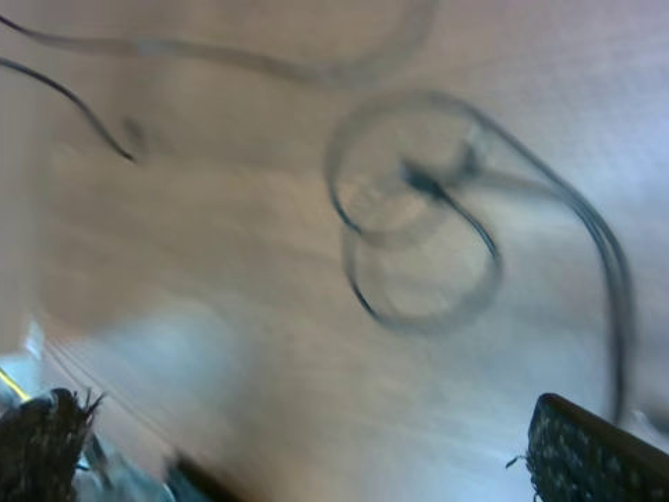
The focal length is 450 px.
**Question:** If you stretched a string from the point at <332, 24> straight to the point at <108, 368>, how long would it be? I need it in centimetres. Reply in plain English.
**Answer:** The distance is about 55.0 centimetres.

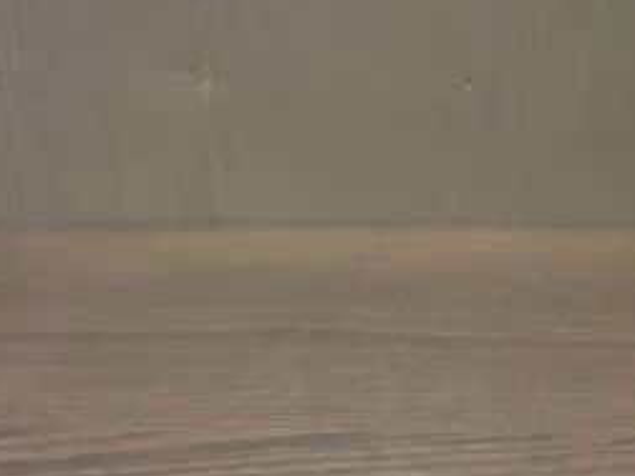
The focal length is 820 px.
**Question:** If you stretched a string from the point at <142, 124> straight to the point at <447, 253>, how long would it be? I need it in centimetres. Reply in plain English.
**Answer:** The distance is about 24.8 centimetres.

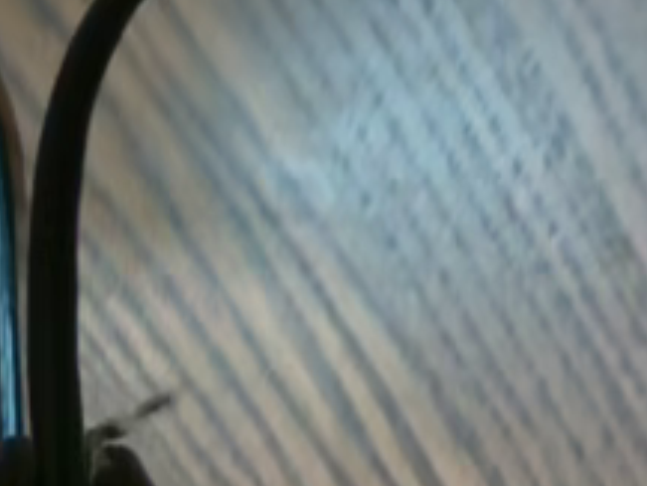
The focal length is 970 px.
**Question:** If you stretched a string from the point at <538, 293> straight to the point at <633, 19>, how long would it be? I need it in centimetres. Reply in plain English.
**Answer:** The distance is about 4.5 centimetres.

